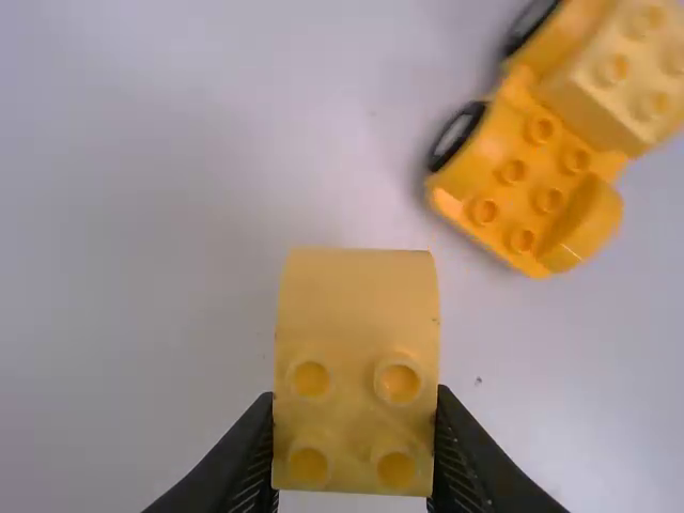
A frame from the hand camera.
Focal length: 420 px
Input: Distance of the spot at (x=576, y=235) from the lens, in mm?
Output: 131 millimeters
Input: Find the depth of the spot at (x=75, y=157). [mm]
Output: 133 millimeters
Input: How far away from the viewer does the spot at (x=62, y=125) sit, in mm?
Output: 132 millimeters
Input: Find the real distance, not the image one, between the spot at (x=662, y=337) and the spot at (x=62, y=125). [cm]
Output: 24.1 centimeters
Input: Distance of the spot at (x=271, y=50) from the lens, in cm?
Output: 13.9 centimeters
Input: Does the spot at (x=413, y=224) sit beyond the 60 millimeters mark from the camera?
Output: yes
